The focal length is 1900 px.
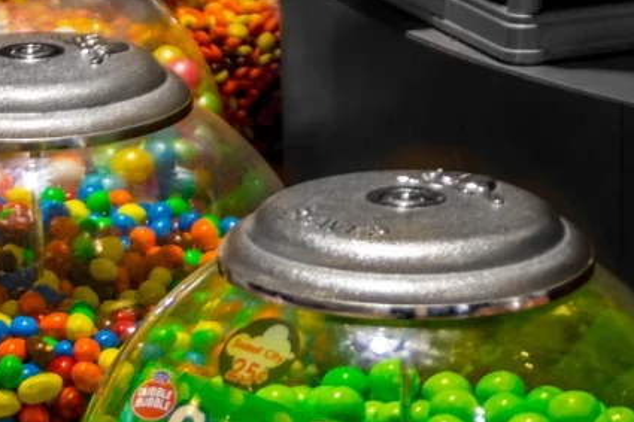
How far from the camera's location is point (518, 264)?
0.98m

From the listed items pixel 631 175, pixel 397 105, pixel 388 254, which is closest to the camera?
pixel 388 254

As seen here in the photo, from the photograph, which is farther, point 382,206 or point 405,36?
point 405,36

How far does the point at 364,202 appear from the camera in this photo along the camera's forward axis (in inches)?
40.8

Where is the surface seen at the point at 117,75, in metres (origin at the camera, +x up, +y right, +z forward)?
(0.09, -0.14, 1.31)

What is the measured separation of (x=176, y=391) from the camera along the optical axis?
1011 mm

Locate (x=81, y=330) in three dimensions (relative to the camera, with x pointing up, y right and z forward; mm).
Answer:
(-79, -155, 1246)

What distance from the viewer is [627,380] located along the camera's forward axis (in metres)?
1.04

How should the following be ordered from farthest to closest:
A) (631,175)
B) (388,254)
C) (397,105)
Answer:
(397,105)
(631,175)
(388,254)

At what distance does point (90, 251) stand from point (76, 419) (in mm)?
114

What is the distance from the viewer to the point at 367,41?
59.0 inches

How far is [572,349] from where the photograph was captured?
3.34 ft

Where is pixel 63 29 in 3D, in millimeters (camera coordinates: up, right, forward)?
(155, -216, 1613)

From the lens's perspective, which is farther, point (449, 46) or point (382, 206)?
point (449, 46)

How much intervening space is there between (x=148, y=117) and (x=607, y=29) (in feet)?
1.09

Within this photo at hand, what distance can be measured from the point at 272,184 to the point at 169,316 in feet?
1.10

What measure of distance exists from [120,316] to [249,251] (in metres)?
0.27

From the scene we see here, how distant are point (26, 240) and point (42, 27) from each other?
39 centimetres

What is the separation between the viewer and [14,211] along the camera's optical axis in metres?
1.26

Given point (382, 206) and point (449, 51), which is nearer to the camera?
point (382, 206)

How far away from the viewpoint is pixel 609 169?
4.12 ft

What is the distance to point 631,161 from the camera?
1.24 metres

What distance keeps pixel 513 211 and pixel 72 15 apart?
70 cm
